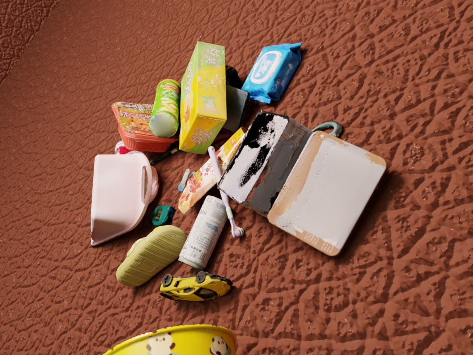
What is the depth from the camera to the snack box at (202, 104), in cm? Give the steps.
Opposite edges: (206, 42), (201, 154)
Physical size parallel to the image plane ≈ 25.9 cm
Size in the image = √((206 − 201)² + (154 − 42)²) = 112 px
Focal length ≈ 450 px
Depth = focal length × physical size ÷ size in the image = 450 × 25.9 ÷ 112 = 104.1 cm
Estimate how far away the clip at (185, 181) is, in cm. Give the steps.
Opposite edges: (194, 171), (180, 192)
Physical size parallel to the image plane ≈ 5.9 cm
Size in the image = √((194 − 180)² + (192 − 171)²) = 25 px
Depth = focal length × physical size ÷ size in the image = 450 × 5.9 ÷ 25 = 106.2 cm
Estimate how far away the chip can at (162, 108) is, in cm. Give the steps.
Opposite edges: (165, 79), (163, 137)
Physical size parallel to the image plane ≈ 15.0 cm
Size in the image = √((165 − 163)² + (137 − 79)²) = 58 px
Depth = focal length × physical size ÷ size in the image = 450 × 15.0 ÷ 58 = 116.4 cm
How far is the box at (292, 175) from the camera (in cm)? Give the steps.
Opposite edges: (241, 143), (363, 211)
Physical size parallel to the image plane ≈ 24.4 cm
Size in the image = √((363 − 241)² + (211 − 143)²) = 140 px
Depth = focal length × physical size ÷ size in the image = 450 × 24.4 ÷ 140 = 78.4 cm
